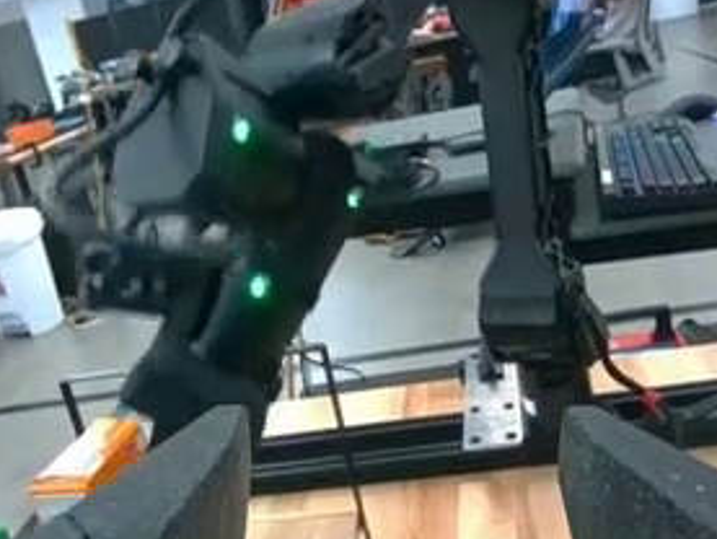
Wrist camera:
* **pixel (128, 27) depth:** 5191 millimetres
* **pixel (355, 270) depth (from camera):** 4053 millimetres
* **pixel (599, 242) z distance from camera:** 1040 millimetres
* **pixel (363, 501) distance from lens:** 691 millimetres
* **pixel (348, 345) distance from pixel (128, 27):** 3002 millimetres
